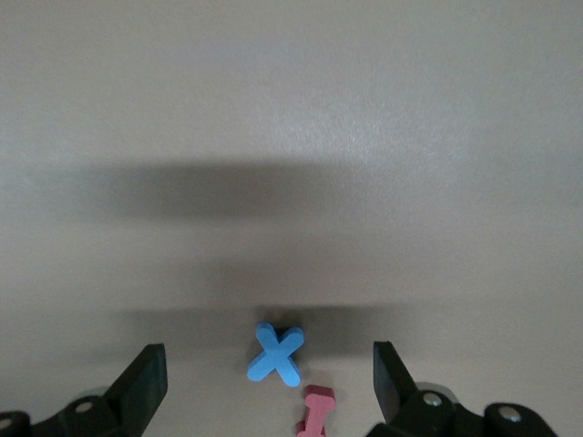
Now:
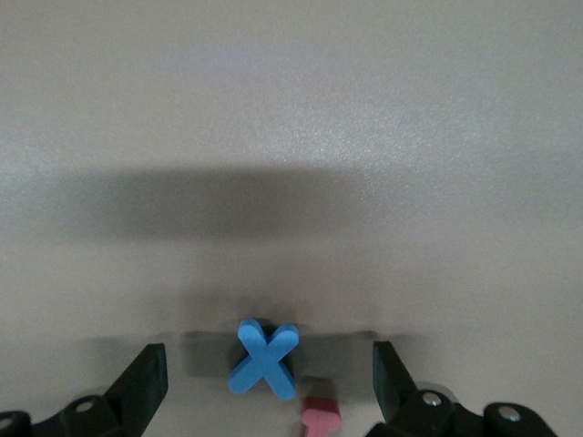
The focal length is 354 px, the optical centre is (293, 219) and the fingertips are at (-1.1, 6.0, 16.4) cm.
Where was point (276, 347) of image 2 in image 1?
[285, 345]
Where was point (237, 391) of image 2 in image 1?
[253, 379]
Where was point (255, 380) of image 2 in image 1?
[269, 370]
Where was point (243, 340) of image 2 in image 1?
[260, 339]
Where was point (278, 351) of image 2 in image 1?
[287, 349]
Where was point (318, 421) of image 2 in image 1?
[318, 403]
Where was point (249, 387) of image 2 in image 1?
[263, 376]
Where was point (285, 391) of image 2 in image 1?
[292, 380]
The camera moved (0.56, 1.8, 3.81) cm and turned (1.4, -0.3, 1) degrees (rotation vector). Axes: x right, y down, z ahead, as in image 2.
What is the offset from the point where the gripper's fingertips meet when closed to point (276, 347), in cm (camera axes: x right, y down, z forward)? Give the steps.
Match in image 1: (285, 345)
Lens distortion: small, but there's too little parallax to triangulate reliably
Depth by eye: about 14.8 cm
Right of the camera = (x - centre x) * depth / focal length = (276 - 293) * 14.8 / 354 = -0.7 cm
Down from the camera = (y - centre y) * depth / focal length = (347 - 219) * 14.8 / 354 = 5.4 cm
Offset = (right, down, depth) - fingertips = (-0.7, 5.4, 14.8) - (-1.1, 6.0, 16.4) = (0.4, -0.6, -1.6) cm
Is that point where the fingertips would close? yes
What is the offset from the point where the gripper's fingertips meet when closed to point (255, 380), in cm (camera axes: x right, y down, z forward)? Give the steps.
Match in image 1: (269, 370)
Lens distortion: small
Without the rotation = (269, 370) rotated by (-1.4, 0.3, -1) degrees = (273, 381)
Shift in x = 273 - 255 = 18 px
Pixels from centre = 273 - 293 = -20 px
Depth = (focal length * move right - pixels from centre * move ahead) / shift = (354 * 0.56 - (-20) * 3.81) / 18 = (198.24 - (-76.2)) / 18 = 274.44 / 18 = 15.2 cm
Right of the camera = (x - centre x) * depth / focal length = (255 - 293) * 15.2 / 354 = -1.6 cm
Down from the camera = (y - centre y) * depth / focal length = (380 - 219) * 15.2 / 354 = 6.9 cm
Offset = (right, down, depth) - fingertips = (-1.6, 6.9, 15.2) - (-1.1, 6.0, 16.4) = (-0.5, 0.9, -1.2) cm
Is that point where the fingertips would close? yes
